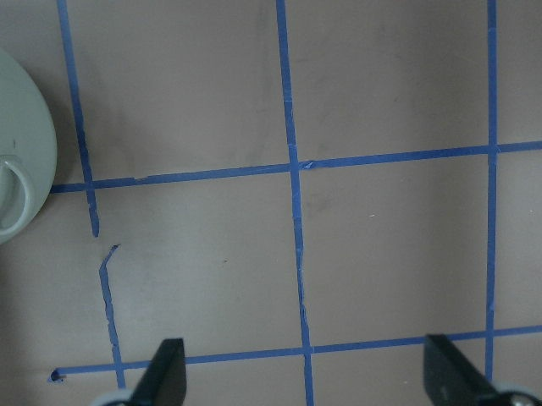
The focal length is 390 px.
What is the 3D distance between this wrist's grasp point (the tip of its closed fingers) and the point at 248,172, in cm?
32.1

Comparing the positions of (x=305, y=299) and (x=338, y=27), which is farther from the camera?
(x=305, y=299)

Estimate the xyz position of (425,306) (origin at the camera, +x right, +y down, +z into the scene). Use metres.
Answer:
(0.194, 0.129, 0.497)

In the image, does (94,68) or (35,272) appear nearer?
(94,68)

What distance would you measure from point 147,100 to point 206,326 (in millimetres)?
284

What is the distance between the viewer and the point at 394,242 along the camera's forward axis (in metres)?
0.482

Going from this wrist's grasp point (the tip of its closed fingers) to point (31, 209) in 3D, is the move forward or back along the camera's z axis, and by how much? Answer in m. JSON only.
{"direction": "forward", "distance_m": 0.187}

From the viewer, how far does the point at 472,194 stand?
1.551 ft

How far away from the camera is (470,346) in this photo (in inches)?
19.97

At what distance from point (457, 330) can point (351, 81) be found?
0.340 meters

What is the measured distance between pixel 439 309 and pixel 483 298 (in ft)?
0.188

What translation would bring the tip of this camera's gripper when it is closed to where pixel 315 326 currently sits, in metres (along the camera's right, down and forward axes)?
(0.043, 0.098, 0.339)

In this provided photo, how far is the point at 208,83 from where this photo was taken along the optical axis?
44.6 cm

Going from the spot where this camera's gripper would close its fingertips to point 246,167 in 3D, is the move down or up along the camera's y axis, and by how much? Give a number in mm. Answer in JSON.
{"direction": "up", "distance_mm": 102}

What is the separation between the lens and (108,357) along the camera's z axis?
50.2 centimetres

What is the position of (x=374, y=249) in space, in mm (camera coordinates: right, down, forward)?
(126, 55, 483)

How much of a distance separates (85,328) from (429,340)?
0.471 metres

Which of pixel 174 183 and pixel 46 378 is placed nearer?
pixel 174 183

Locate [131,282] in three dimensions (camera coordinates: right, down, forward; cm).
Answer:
(-17.4, 9.7, 48.6)

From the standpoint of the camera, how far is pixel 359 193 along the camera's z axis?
0.470 meters

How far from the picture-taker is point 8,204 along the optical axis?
35.8 cm

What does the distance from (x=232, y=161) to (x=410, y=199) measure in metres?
0.217

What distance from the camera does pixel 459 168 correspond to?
18.38 inches

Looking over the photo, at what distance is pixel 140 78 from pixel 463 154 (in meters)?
0.385

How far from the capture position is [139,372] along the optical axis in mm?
507
